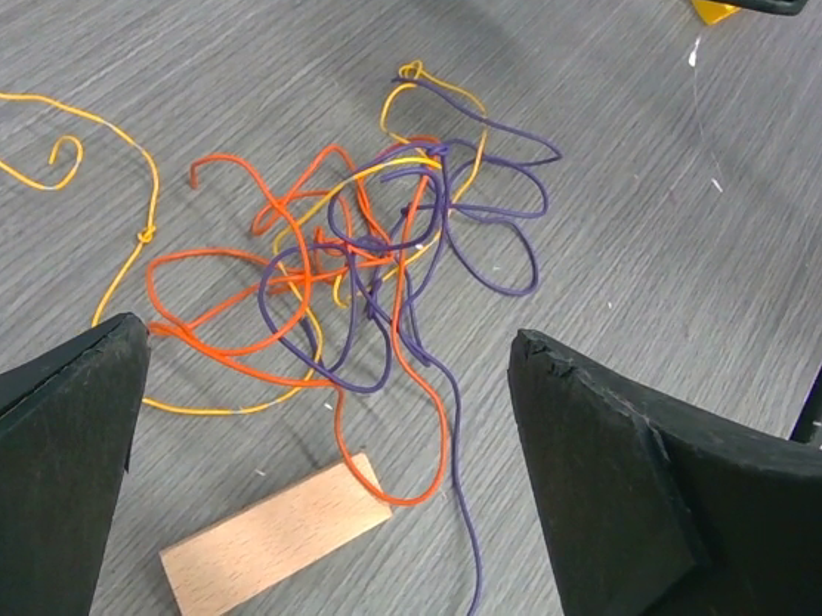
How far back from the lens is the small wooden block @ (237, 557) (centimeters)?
20.2 cm
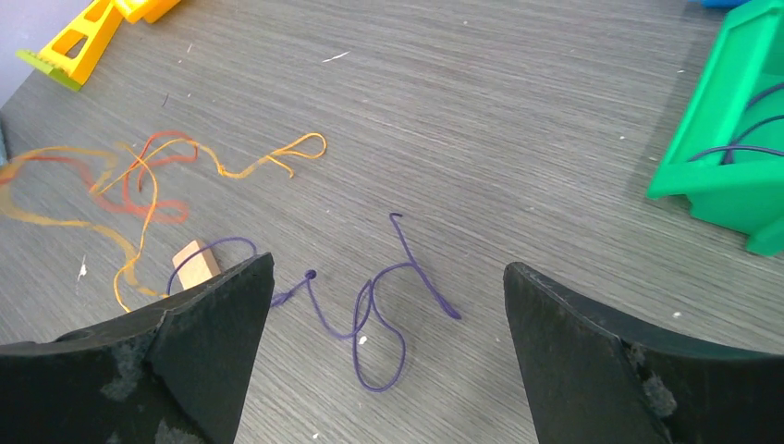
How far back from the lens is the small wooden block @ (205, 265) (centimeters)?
29.2 cm
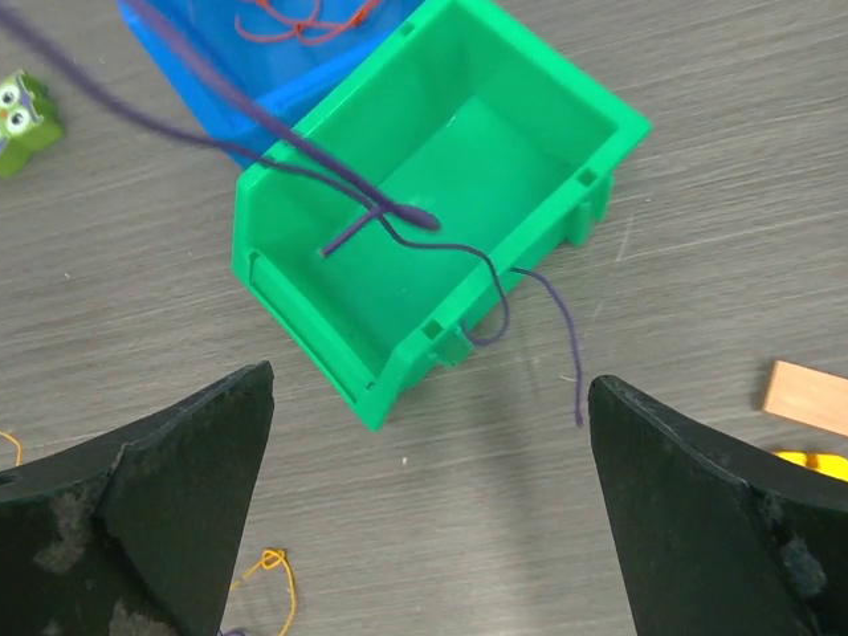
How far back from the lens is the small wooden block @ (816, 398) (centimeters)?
26.2 cm
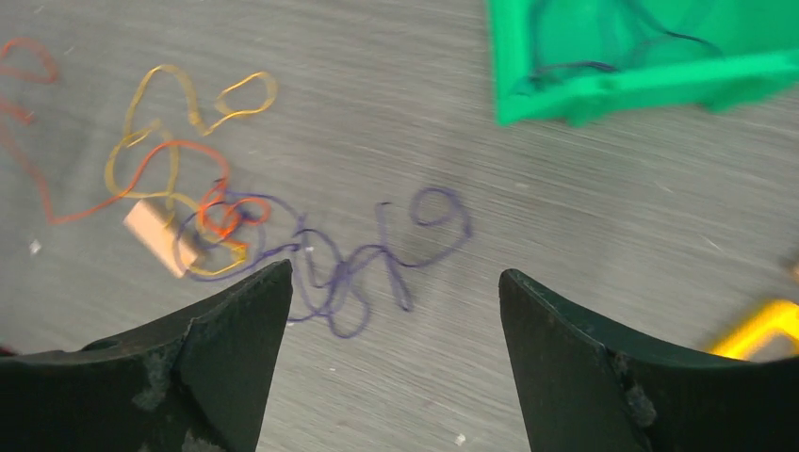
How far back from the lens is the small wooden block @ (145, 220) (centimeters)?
34.4 cm
